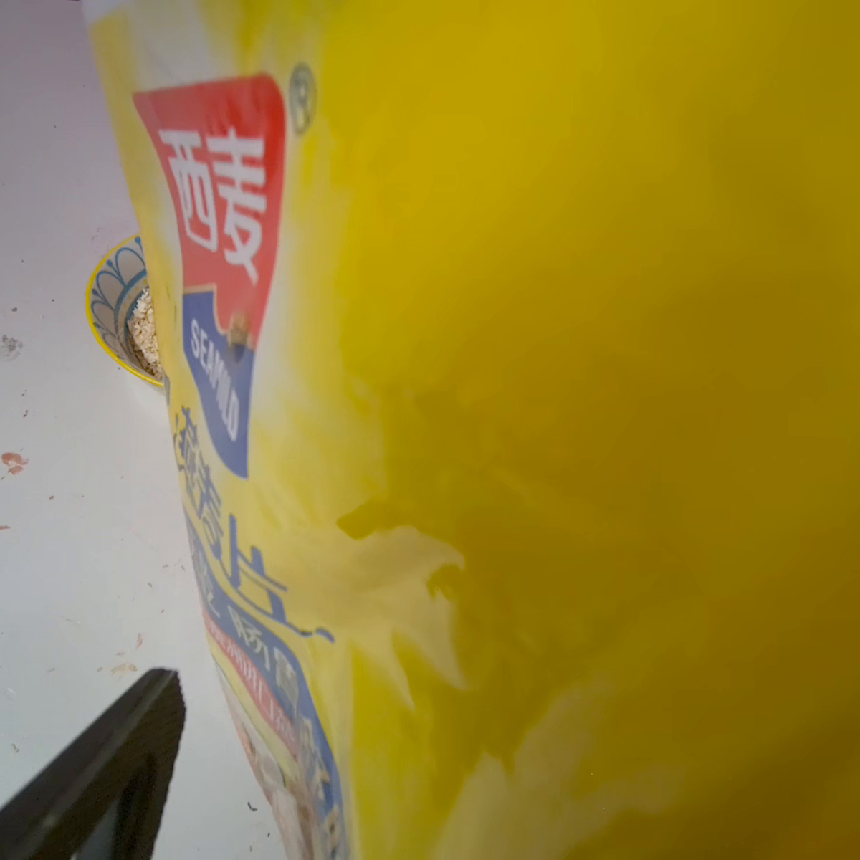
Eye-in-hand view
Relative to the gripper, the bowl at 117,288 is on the left.
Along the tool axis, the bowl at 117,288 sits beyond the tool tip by 21 cm.
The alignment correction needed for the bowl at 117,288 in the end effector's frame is 15 cm left and 3 cm up.
